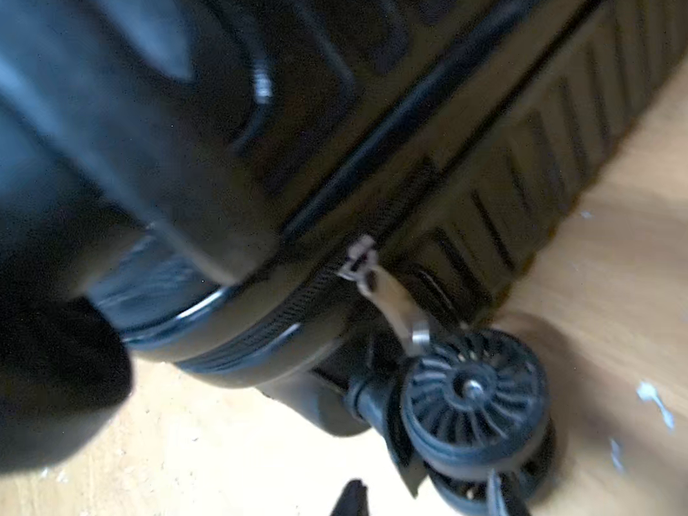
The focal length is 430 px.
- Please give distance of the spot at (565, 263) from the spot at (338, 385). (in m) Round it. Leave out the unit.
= 0.12
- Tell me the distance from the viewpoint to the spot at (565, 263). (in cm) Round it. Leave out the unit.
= 20
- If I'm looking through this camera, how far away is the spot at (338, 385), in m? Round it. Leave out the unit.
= 0.17
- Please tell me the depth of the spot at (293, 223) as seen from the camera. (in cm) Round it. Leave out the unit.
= 12
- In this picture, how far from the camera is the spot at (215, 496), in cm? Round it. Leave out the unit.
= 24
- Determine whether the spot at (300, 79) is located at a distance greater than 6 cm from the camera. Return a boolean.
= true
